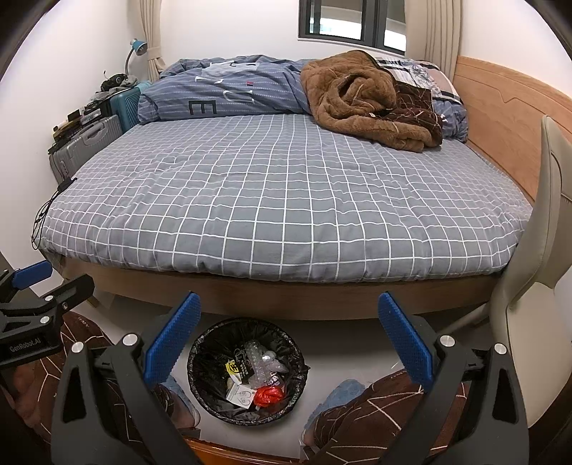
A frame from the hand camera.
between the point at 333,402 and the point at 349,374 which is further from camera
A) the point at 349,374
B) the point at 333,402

A

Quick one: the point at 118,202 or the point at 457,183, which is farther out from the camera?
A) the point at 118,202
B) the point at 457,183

B

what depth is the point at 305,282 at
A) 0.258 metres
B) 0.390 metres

B

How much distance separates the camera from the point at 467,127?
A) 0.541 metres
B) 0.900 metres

B

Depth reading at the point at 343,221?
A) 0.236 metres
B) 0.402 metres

B

